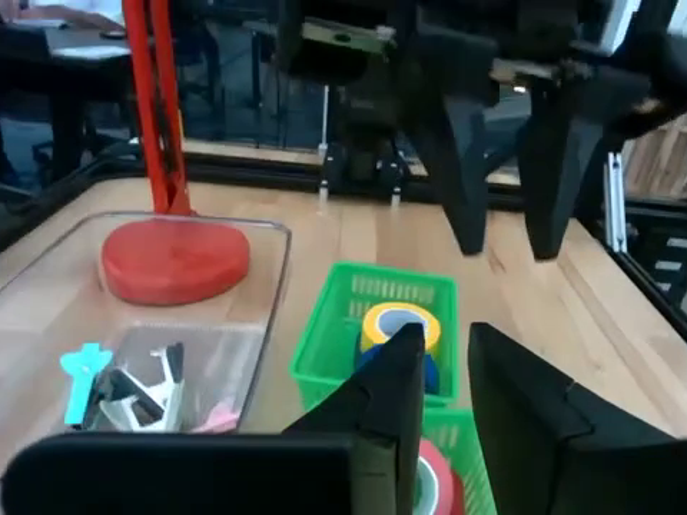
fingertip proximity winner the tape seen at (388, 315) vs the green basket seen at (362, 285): the tape
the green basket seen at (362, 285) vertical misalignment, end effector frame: down 4.5 inches
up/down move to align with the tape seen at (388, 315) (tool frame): down 4.5 inches
